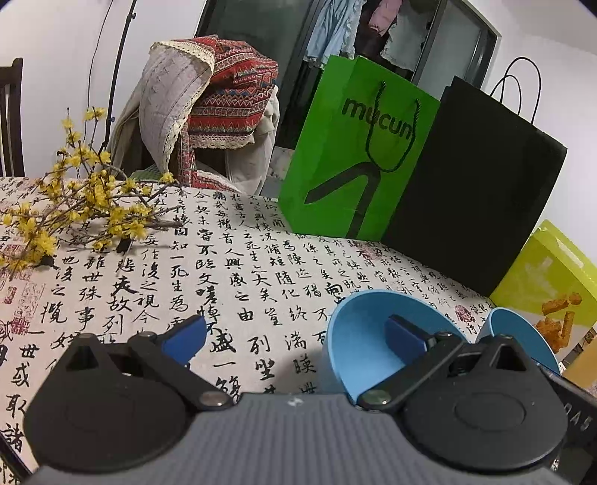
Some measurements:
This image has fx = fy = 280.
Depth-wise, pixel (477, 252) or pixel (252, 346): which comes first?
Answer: pixel (252, 346)
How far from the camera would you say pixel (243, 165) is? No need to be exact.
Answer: about 102 centimeters
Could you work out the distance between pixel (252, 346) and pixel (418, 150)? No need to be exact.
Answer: about 38 centimeters
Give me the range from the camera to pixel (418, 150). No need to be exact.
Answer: about 41 centimeters
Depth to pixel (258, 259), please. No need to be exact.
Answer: about 35 centimeters
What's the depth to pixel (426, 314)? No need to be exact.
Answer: about 25 centimeters
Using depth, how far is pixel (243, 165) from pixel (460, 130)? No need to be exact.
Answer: about 81 centimeters
